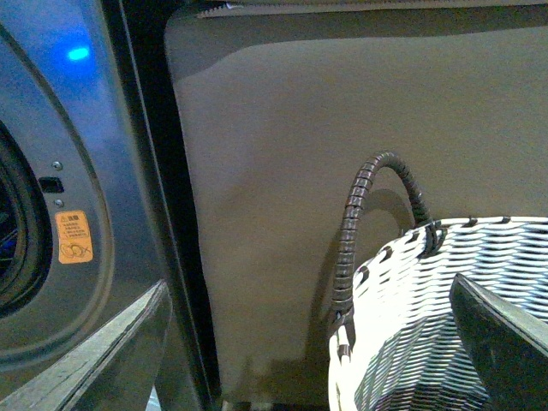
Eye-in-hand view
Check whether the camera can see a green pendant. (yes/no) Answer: No
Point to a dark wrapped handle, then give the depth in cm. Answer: column 355, row 223, 19.7 cm
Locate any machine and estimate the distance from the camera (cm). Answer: column 78, row 171, 29.2 cm
